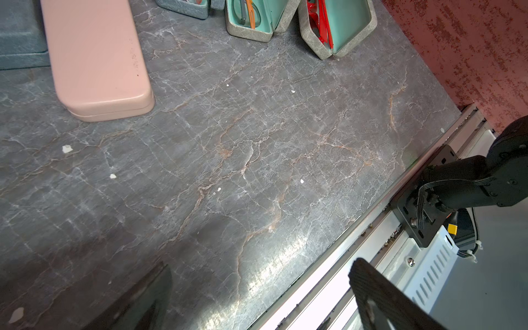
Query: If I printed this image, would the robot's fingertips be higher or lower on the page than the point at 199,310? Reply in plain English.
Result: In the image, the robot's fingertips appear higher than the point at 199,310.
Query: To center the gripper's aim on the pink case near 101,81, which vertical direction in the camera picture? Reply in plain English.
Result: Up from the camera's view.
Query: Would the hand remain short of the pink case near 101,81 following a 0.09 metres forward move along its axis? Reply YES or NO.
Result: YES
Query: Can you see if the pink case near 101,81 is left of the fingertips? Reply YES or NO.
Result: YES
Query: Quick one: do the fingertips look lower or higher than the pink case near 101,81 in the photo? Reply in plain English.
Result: In the photo, the fingertips appear lower than the pink case near 101,81.
